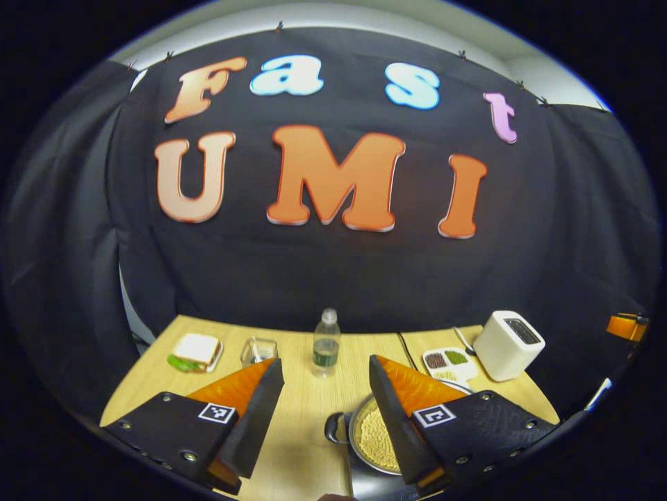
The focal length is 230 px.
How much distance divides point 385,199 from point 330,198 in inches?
5.87

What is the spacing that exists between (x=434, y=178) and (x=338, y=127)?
305 millimetres

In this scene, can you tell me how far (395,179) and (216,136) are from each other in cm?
51.7

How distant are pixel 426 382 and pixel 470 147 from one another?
0.705 meters

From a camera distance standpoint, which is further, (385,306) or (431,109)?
(385,306)

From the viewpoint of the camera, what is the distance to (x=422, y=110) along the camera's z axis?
1.557 feet

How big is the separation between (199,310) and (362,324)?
0.625 meters

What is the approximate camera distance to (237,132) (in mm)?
490

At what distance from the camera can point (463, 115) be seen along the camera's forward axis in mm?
471

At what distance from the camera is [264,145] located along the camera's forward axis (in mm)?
511

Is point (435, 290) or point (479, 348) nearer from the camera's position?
point (479, 348)

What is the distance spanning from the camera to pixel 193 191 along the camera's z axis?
1.793 ft

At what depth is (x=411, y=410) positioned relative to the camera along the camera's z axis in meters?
0.068

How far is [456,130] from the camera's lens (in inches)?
19.42

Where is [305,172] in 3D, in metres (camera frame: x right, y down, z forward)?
(-0.072, -0.229, 0.544)

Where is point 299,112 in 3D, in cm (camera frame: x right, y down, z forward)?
(-8.6, -41.9, 48.2)

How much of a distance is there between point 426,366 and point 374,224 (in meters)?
0.461

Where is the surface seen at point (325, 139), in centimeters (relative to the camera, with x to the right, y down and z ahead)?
(-1.9, -32.9, 51.5)

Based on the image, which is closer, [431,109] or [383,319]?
[431,109]

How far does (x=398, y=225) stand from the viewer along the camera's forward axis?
1.968 feet

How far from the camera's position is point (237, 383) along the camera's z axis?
9.0 cm
